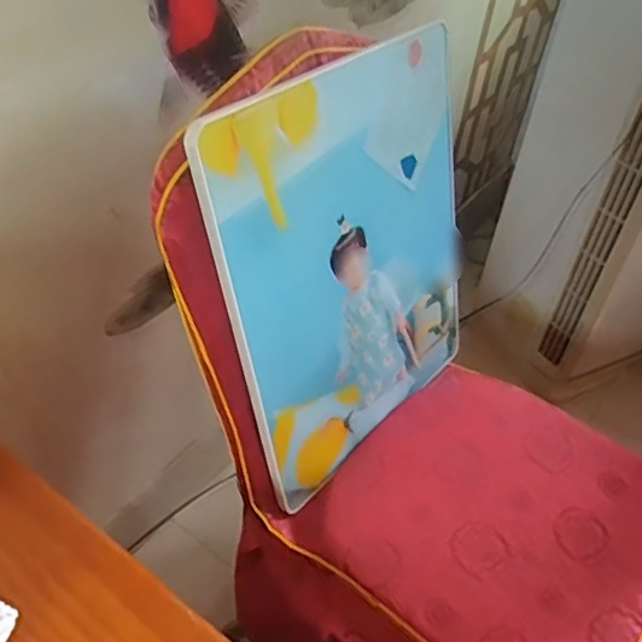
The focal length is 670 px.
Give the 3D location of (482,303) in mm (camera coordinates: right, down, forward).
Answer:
(419, -46, 1754)

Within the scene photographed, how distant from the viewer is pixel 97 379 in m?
0.96

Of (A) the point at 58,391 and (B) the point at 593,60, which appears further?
(B) the point at 593,60

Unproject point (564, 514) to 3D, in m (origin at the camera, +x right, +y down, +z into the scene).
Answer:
(0.306, 0.244, 0.849)

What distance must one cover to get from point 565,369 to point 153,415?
982 millimetres

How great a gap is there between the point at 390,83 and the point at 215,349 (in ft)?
1.18

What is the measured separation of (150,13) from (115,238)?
26.8cm

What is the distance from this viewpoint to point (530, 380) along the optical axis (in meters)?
1.71

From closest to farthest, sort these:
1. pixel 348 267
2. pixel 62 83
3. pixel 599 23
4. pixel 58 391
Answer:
pixel 62 83 → pixel 348 267 → pixel 58 391 → pixel 599 23

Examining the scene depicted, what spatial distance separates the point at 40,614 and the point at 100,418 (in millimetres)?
447

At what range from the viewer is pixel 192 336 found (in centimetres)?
68.2

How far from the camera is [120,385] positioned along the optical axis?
39.58 inches

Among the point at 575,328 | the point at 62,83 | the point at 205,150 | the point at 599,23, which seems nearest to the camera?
the point at 205,150

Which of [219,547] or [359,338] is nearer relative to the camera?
[359,338]

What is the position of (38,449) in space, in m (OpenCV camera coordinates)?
(-0.382, 0.174, 0.911)

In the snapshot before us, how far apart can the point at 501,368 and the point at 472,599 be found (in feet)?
3.47

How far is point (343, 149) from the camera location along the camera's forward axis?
0.73 m

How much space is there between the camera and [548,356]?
1.60 m

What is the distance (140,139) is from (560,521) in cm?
69.8

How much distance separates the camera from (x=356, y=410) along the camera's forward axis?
903 mm

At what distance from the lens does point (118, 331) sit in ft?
3.09

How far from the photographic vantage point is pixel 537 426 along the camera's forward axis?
0.95 metres

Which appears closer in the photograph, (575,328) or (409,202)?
(409,202)
